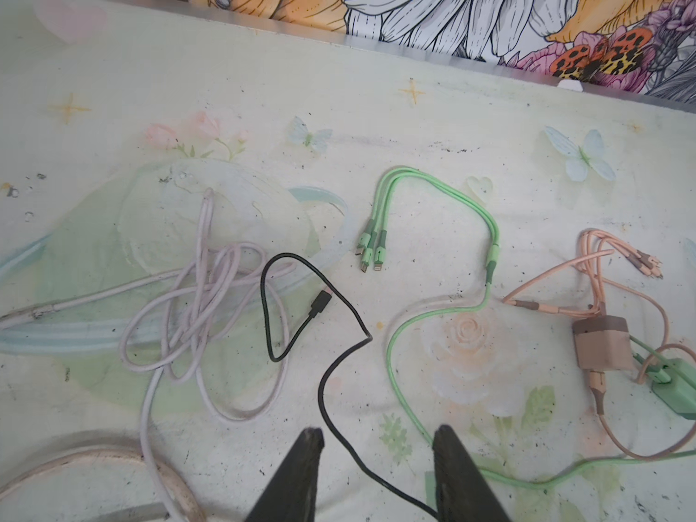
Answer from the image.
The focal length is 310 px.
lateral offset of the green charger from the gripper fingers? No need to be exact.
For the green charger: 31 centimeters to the right.

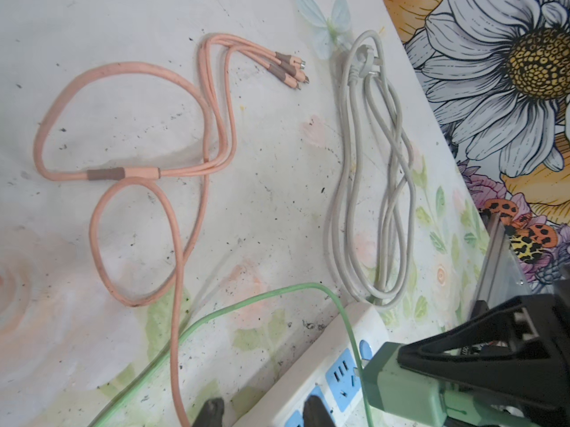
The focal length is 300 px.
lateral offset of the white power strip near (323, 372) from the gripper fingers? No need to be exact.
For the white power strip near (323, 372): 5 centimeters to the right.

